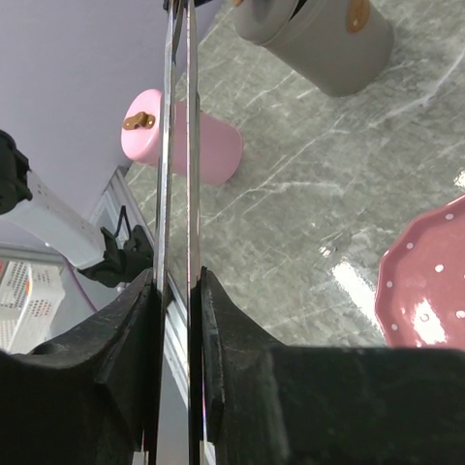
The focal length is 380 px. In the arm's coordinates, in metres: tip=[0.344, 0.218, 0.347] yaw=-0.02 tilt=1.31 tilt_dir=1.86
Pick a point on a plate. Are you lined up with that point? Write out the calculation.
Plate: pixel (434, 295)
Going straight down, the gripper lands at: (450, 316)
Offset right in the image ≈ -0.010 m
Offset up in the image ≈ 0.021 m
Image right, in the arm's axes = (cos(yaw), sin(yaw)) = (cos(-0.02), sin(-0.02)) = (1.000, -0.020)
Image up, in the arm's axes = (-sin(yaw), cos(yaw)) = (0.020, 1.000)
Move = offset right * image right + offset up * image up = -0.010 * (1.000, -0.020) + 0.021 * (0.020, 1.000) = (-0.010, 0.021) m
Target = tip + move = (0.344, 0.218) + (-0.010, 0.021) = (0.334, 0.239) m
Distance to move = sqrt((-0.010)^2 + 0.021^2) = 0.023 m
Lined up (within 0.02 m)? 0.023 >= 0.02, so no
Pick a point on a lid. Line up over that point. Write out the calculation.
Lid: pixel (260, 19)
Going straight down, the gripper lands at: (450, 316)
Offset right in the image ≈ -0.074 m
Offset up in the image ≈ 0.295 m
Image right, in the arm's axes = (cos(yaw), sin(yaw)) = (cos(-0.02), sin(-0.02)) = (1.000, -0.020)
Image up, in the arm's axes = (-sin(yaw), cos(yaw)) = (0.020, 1.000)
Move = offset right * image right + offset up * image up = -0.074 * (1.000, -0.020) + 0.295 * (0.020, 1.000) = (-0.068, 0.296) m
Target = tip + move = (0.344, 0.218) + (-0.068, 0.296) = (0.276, 0.514) m
Distance to move = sqrt((-0.068)^2 + 0.296^2) = 0.304 m
Lined up already (within 0.02 m)? 0.304 >= 0.02, so no
